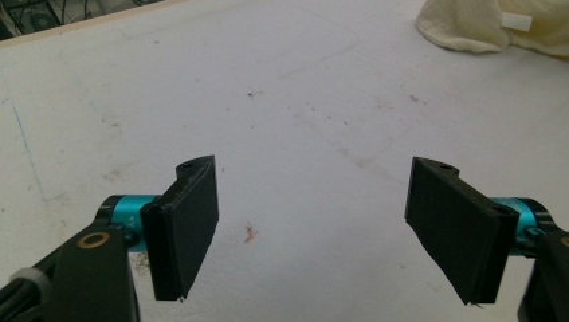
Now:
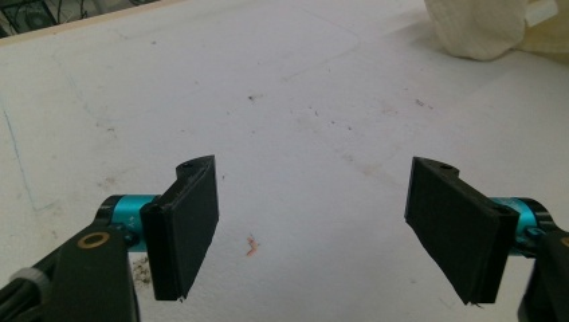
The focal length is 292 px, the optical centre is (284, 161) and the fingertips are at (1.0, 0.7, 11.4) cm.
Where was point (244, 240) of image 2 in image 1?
[243, 229]
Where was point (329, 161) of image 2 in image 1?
[325, 154]
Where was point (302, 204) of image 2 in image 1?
[298, 195]
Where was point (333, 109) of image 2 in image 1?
[329, 105]
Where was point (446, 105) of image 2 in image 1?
[440, 100]
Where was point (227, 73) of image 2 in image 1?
[227, 70]
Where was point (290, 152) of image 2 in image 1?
[287, 146]
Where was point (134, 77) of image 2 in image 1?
[138, 75]
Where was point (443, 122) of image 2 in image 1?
[437, 117]
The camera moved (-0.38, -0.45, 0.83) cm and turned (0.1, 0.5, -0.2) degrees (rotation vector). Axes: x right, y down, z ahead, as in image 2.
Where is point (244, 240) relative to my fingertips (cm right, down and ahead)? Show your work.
Same point in image 1: (243, 229)
Lens distortion: small
Without the rotation = (243, 229) rotated by (-0.1, -0.5, 0.2) degrees = (240, 229)
Shift in y = 229 - 240 = -11 px
Pixels from centre = 229 - 161 = 68 px
Depth = (focal length × move down - pixels from centre × move ahead) / shift = (292 × (-0.45) - 68 × 0.83) / (-11) = (-131.4 - 56.44) / (-11) = -187.84 / (-11) = 17.1 cm
Right of the camera = (x - centre x) × depth / focal length = (244 - 284) × 17.1 / 292 = -2.3 cm
Down from the camera = (y - centre y) × depth / focal length = (240 - 161) × 17.1 / 292 = 4.6 cm
Offset = (right, down, depth) - fingertips = (-2.3, 4.6, 17.1) - (1.0, 0.7, 11.4) = (-3.3, 3.9, 5.7) cm
Between the fingers? no
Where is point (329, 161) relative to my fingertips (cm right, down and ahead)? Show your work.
Same point in image 1: (325, 154)
Lens distortion: small
Without the rotation = (325, 154) rotated by (-0.1, -0.5, 0.2) degrees = (322, 155)
Shift in x = 322 - 329 = -7 px, too small to triangulate
Estimated depth ≈ 20.8 cm
Right of the camera = (x - centre x) × depth / focal length = (329 - 284) × 20.8 / 292 = 3.2 cm
Down from the camera = (y - centre y) × depth / focal length = (161 - 161) × 20.8 / 292 = 0.0 cm
Offset = (right, down, depth) - fingertips = (3.2, 0.0, 20.8) - (1.0, 0.7, 11.4) = (2.2, -0.7, 9.4) cm
Between the fingers? no
